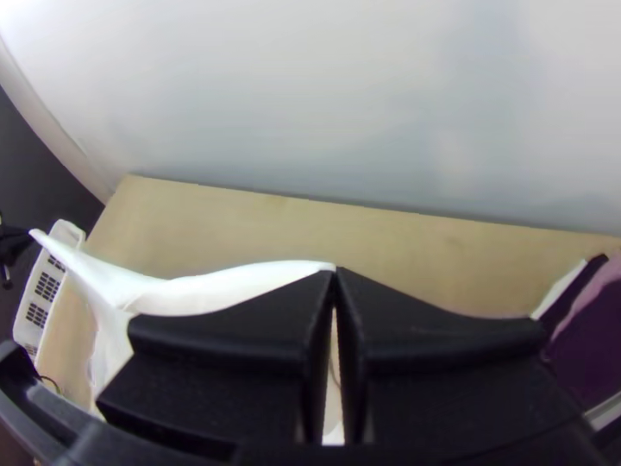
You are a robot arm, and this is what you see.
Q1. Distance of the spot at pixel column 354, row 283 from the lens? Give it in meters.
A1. Its depth is about 0.081 meters.

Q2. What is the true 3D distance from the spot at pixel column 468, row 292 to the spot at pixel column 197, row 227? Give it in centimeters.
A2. 48.0 centimeters

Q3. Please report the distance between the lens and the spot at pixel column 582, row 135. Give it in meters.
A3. Depth: 0.245 meters.

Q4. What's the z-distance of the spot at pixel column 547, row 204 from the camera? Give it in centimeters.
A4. It's about 37.2 centimeters away.

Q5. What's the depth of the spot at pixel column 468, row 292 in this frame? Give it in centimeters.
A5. 33.6 centimeters or so.

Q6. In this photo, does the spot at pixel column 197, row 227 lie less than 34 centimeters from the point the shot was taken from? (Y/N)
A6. N

